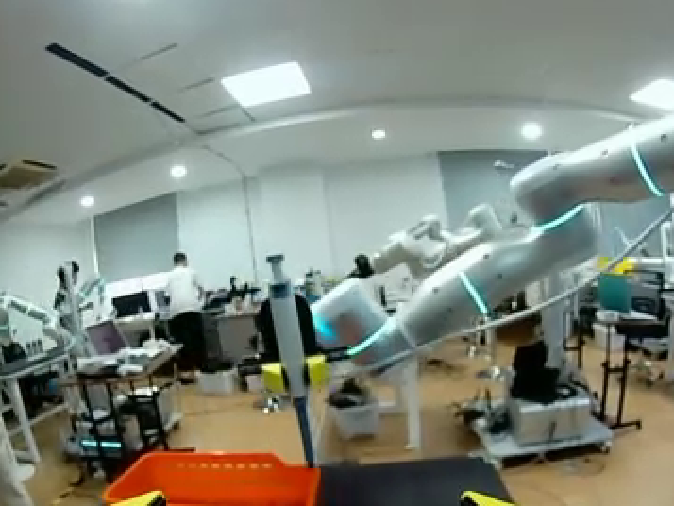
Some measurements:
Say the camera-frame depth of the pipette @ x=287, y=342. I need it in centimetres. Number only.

39.1

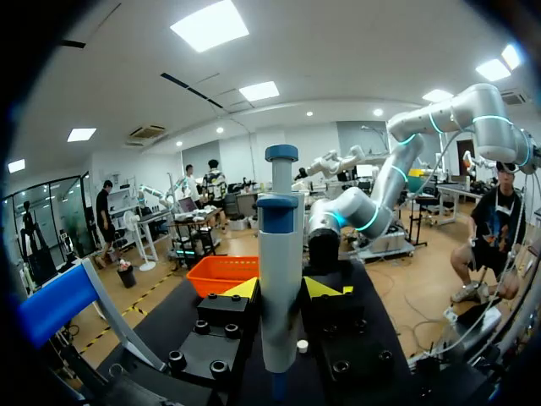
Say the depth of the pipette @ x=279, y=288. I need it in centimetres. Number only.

9.4

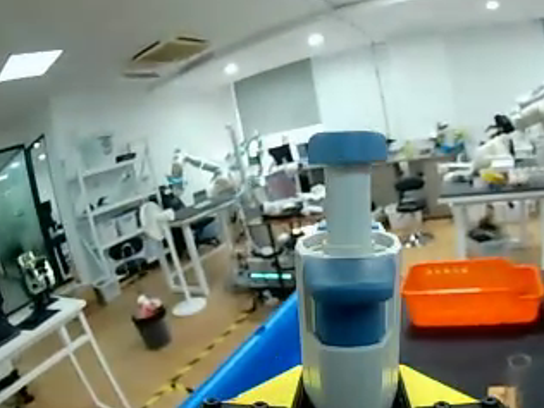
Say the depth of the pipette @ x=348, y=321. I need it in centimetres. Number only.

7.8

